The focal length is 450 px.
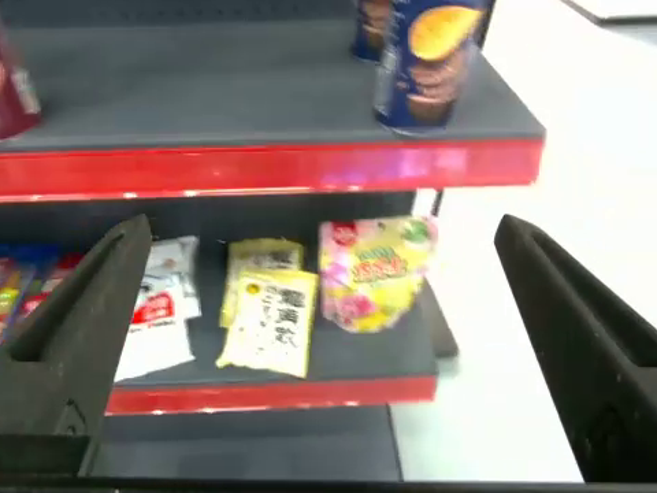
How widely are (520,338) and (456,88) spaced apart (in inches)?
47.57

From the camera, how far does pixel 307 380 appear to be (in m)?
0.676

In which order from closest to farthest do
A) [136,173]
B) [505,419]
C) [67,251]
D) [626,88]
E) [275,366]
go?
[136,173], [275,366], [67,251], [505,419], [626,88]

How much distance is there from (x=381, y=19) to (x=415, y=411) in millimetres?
1019

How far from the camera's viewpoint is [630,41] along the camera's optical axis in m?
2.800

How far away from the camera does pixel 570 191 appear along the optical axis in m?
1.899

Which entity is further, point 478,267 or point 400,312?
point 478,267

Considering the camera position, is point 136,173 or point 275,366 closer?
point 136,173

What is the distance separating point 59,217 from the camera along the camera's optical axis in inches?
30.60

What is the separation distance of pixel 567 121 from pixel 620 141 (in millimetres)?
234

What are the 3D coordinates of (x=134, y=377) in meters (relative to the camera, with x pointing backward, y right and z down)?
(-0.654, -0.292, 0.198)

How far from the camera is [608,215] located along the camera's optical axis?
182.8 centimetres

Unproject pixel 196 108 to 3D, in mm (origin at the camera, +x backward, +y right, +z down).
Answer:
(-401, -120, -125)

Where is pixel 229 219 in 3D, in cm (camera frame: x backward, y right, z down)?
(-83.0, -18.5, -4.9)

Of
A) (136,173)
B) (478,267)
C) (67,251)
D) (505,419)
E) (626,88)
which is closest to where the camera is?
(136,173)

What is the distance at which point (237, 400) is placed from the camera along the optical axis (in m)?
0.674

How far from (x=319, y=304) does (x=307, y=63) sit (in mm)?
419

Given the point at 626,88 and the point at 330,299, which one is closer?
the point at 330,299

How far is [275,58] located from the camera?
19.43 inches

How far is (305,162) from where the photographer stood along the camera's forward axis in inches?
14.72

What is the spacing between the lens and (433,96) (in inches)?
14.09

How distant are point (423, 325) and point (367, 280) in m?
0.162

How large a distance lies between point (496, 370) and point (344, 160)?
1130 mm
